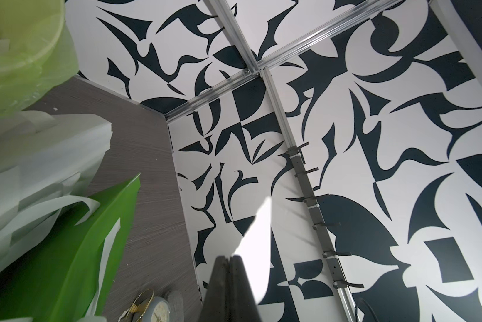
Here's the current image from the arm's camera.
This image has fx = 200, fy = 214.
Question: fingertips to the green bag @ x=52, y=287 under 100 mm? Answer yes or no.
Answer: No

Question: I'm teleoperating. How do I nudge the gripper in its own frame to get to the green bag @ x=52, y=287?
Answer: 158 mm to the left; 93 mm down; 48 mm forward

